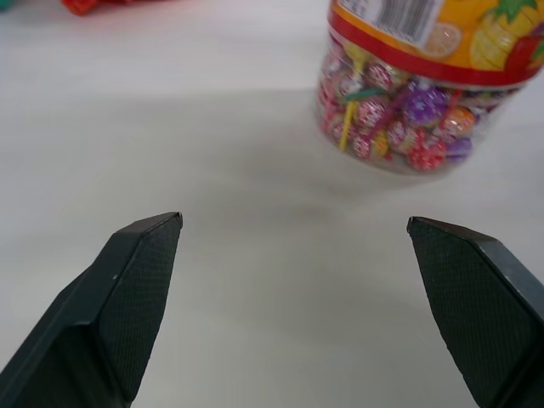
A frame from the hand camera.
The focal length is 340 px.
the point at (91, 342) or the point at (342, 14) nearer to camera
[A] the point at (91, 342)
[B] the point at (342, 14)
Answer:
[A]
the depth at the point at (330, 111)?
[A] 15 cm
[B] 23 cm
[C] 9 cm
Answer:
[B]
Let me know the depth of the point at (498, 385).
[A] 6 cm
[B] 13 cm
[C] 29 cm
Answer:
[A]
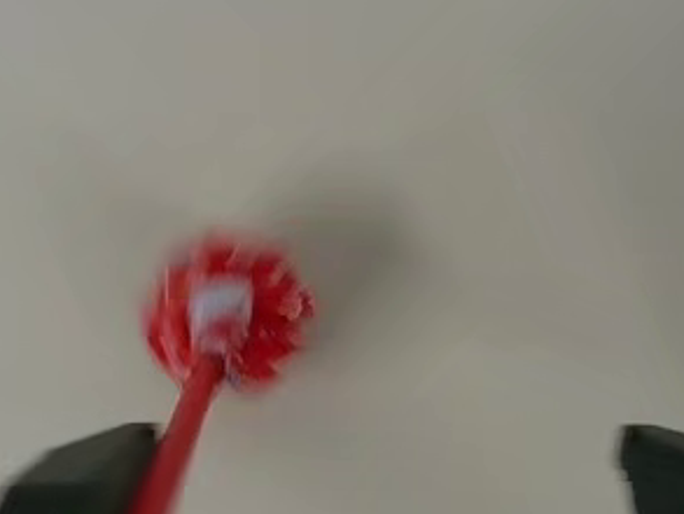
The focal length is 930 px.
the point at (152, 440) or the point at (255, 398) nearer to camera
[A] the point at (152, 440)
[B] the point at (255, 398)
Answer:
[A]
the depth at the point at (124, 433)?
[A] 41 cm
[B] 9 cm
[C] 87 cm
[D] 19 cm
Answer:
[B]
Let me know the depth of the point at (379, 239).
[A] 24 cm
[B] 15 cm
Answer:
[B]
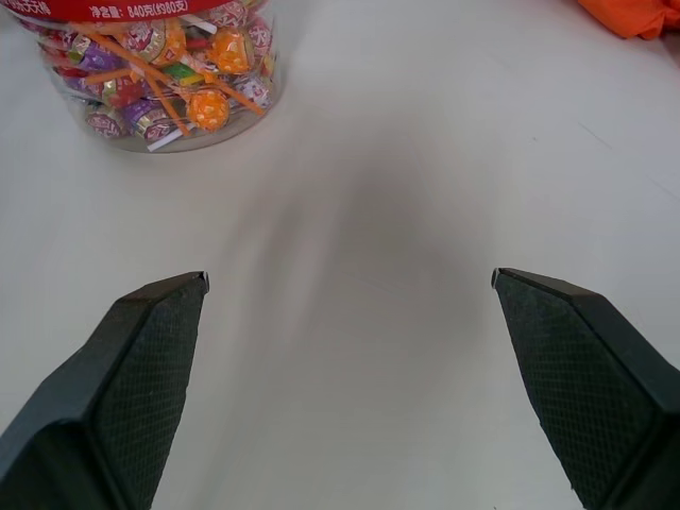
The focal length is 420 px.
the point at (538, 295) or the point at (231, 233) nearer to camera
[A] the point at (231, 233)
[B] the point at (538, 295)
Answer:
[B]
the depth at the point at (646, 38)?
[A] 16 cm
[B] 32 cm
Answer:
[B]
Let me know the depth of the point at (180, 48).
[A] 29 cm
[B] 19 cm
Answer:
[B]
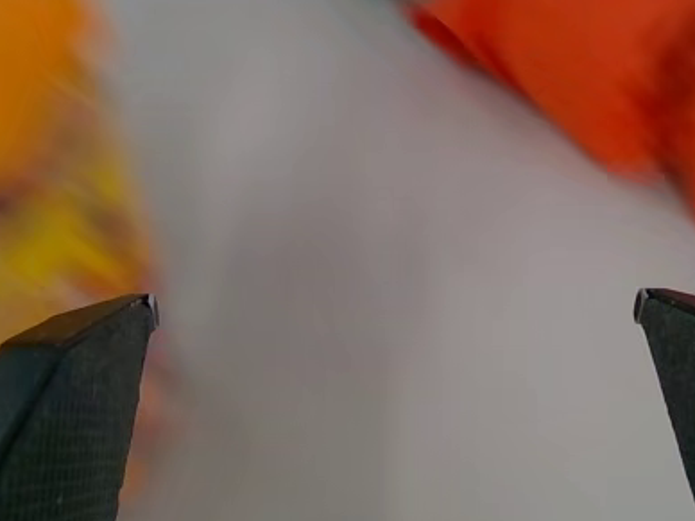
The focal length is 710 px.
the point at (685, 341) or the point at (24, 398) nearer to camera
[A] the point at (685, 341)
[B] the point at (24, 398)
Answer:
[B]
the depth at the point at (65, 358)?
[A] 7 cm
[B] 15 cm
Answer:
[A]
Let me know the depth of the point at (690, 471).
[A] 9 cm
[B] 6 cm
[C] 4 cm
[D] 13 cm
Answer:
[A]
